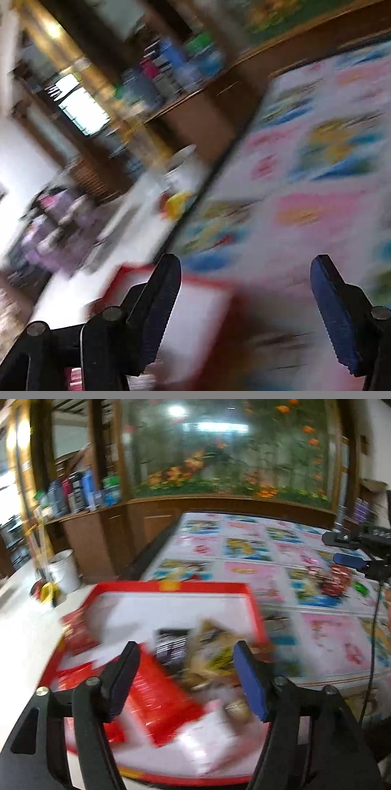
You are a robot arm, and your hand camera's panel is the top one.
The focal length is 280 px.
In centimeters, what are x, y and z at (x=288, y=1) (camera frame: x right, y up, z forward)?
(39.5, 91.0, 100.2)

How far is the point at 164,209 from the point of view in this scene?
2.383m

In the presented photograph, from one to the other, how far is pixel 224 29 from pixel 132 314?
61.98 inches

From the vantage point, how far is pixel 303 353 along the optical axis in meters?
0.184

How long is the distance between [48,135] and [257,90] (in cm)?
415.6

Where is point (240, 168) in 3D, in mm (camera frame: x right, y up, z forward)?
(76, 45, 459)

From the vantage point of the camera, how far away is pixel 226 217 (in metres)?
0.391

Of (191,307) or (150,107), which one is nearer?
(191,307)

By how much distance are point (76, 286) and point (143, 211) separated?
1.226 meters

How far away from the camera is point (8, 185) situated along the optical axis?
4200 millimetres

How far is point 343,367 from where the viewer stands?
15.2 centimetres

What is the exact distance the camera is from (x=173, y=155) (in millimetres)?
2262

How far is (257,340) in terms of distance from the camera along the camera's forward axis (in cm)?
22.2

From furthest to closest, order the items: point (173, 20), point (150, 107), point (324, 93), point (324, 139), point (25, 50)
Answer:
point (25, 50)
point (150, 107)
point (173, 20)
point (324, 93)
point (324, 139)

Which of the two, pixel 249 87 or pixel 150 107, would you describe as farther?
pixel 150 107

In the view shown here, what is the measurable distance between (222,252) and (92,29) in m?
2.281

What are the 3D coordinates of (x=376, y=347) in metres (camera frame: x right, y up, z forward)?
(0.047, -0.043, 0.055)

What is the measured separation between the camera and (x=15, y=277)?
3632mm

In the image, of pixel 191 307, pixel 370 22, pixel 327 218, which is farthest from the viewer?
pixel 370 22

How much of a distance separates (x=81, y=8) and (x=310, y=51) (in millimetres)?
1913

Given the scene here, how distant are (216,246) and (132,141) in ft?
6.691

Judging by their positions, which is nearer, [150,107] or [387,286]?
[387,286]

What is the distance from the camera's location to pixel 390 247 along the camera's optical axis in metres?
0.187
